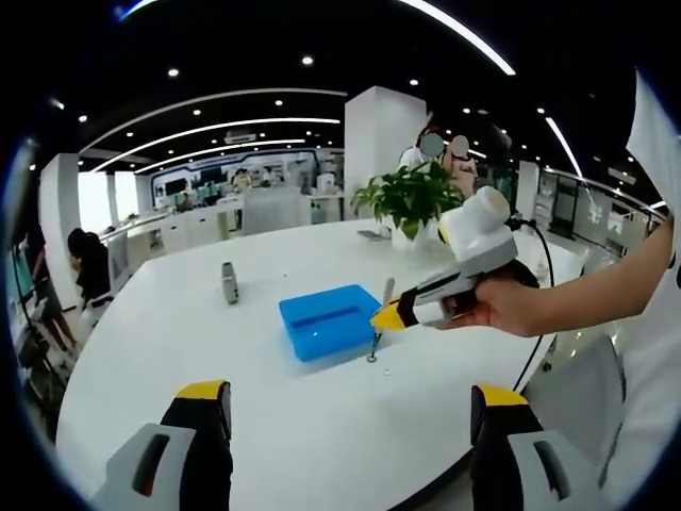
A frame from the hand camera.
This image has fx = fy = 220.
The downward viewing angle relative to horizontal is 21°.
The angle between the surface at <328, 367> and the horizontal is 0°.
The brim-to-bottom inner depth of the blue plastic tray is 1.9 in.
